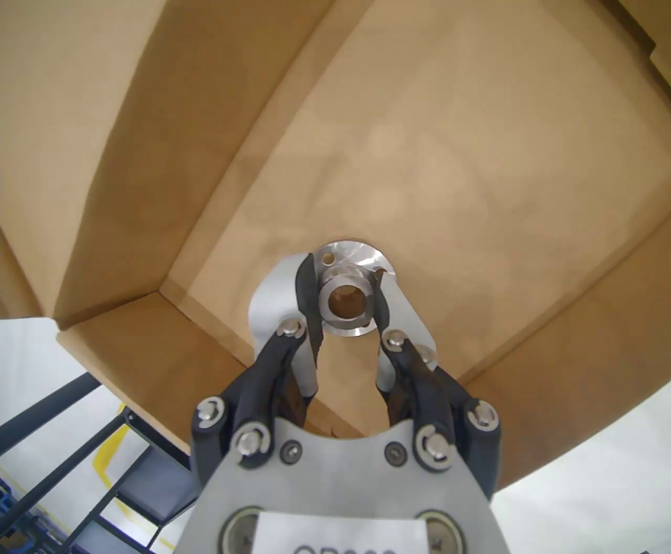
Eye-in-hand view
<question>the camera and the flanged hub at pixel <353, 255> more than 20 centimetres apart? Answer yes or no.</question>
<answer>No.</answer>
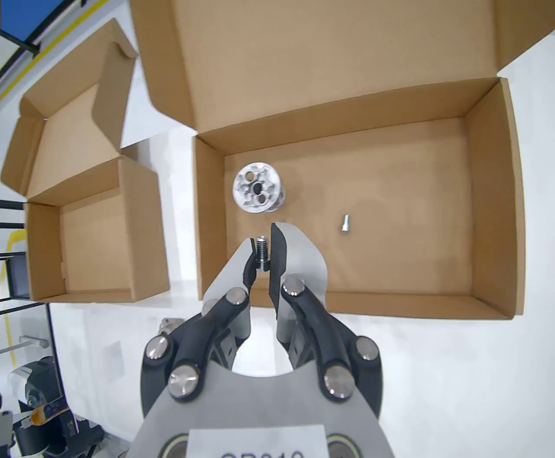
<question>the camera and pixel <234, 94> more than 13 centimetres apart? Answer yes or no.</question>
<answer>Yes.</answer>
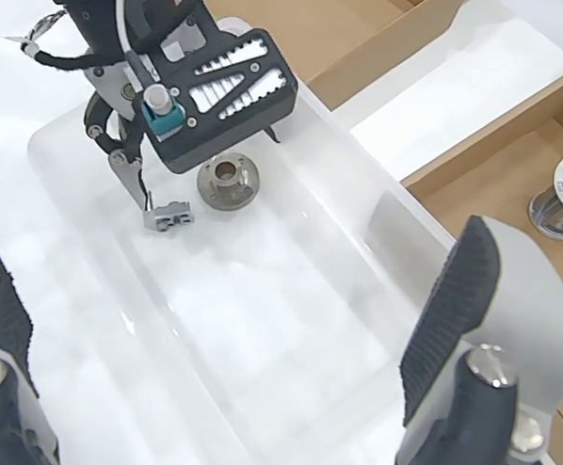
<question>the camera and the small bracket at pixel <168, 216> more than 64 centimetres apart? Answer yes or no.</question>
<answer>No.</answer>
